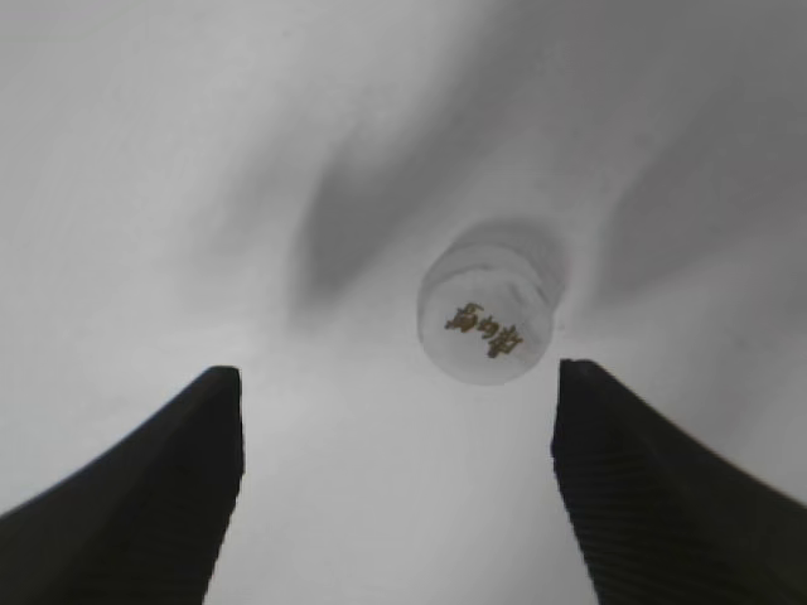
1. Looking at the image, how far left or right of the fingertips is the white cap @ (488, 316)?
1.7 cm right.
